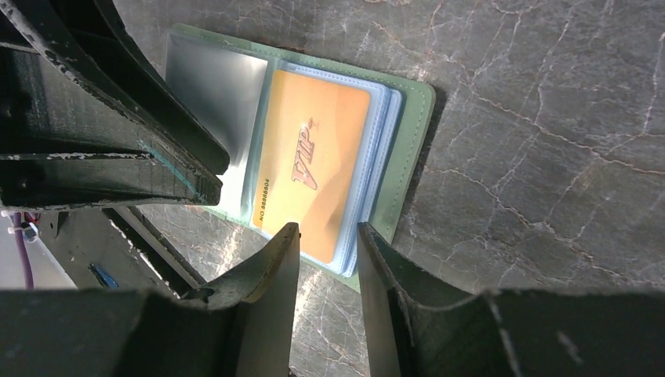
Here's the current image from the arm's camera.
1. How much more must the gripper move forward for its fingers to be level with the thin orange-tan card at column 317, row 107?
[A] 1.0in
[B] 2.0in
[B] 2.0in
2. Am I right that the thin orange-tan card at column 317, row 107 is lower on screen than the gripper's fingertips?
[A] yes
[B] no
[B] no
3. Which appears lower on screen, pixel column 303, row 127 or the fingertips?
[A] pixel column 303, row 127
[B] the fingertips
[B] the fingertips
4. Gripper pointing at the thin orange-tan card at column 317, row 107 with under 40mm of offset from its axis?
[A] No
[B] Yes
[B] Yes
